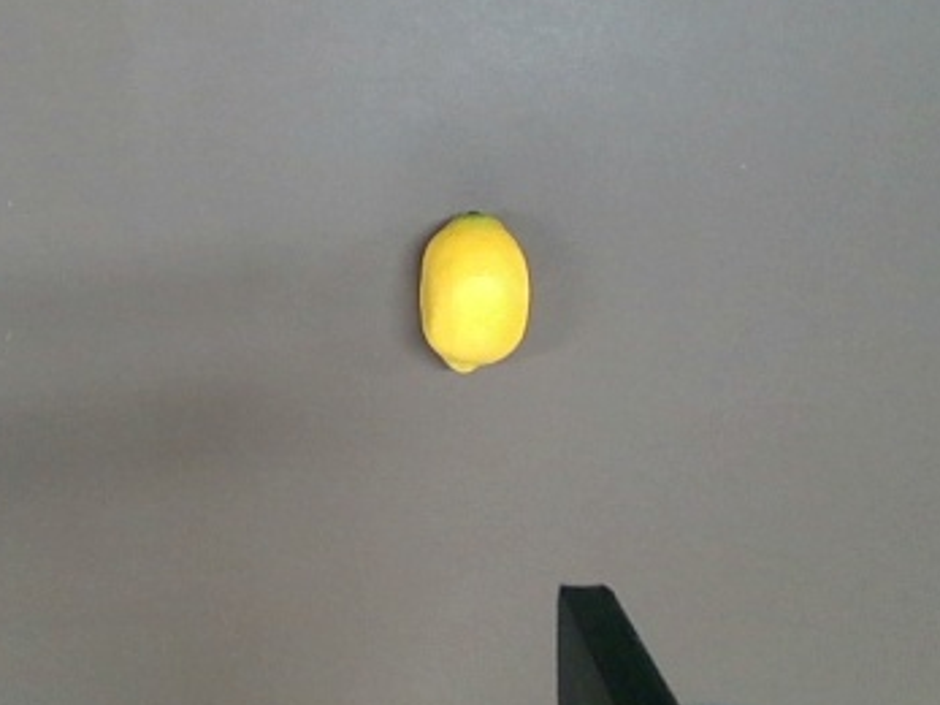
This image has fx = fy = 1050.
Q: How big is the lemon along its longest side in inches? Round it.
A: About 3 inches
Q: Width of the lemon greater than 3.1 inches? Yes or no?
A: No
Q: At what distance from the camera does the lemon appear in inches? Round it.
A: About 23 inches
